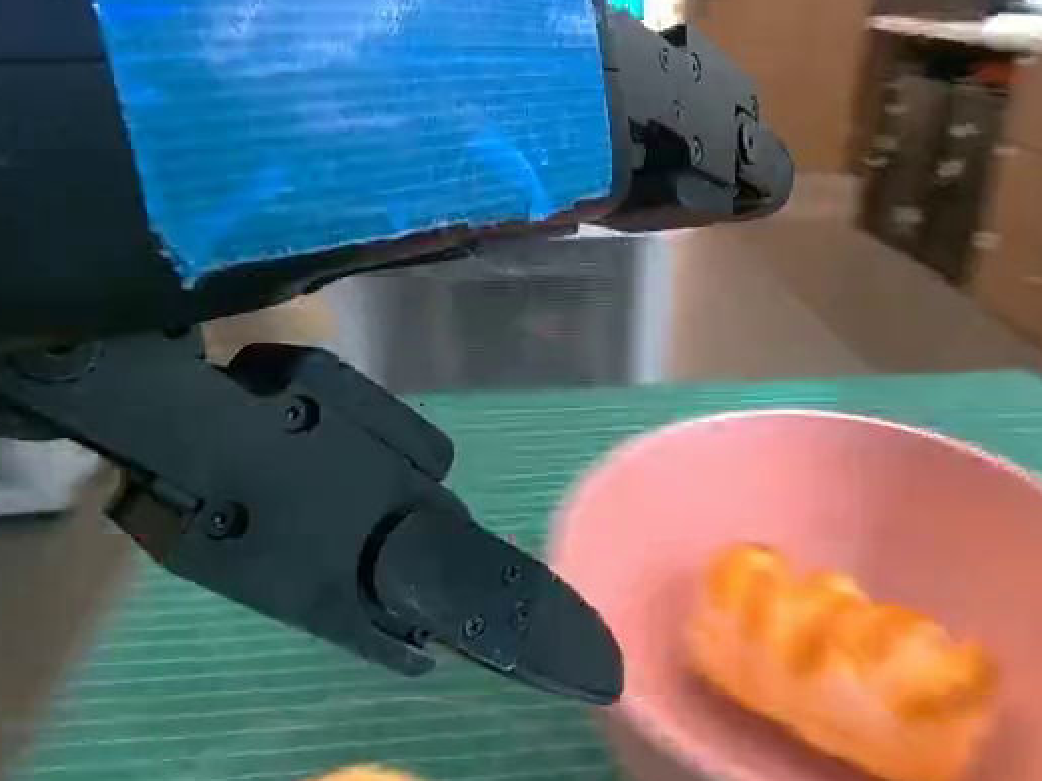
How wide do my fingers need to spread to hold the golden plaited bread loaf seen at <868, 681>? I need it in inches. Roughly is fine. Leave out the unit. 2
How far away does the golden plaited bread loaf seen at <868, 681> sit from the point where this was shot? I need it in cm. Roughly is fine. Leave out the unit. 26
